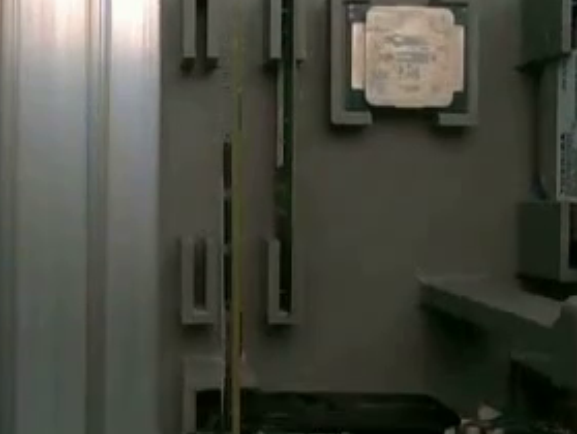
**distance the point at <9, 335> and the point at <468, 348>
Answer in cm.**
approx. 20.6 centimetres

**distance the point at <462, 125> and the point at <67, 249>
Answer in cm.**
approx. 18.1 centimetres

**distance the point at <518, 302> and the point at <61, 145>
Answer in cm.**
approx. 20.0 centimetres

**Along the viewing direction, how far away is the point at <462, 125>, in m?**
approx. 0.363 metres

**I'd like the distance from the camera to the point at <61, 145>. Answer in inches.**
approx. 13.9 inches

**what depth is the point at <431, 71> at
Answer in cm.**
approx. 35.8 centimetres

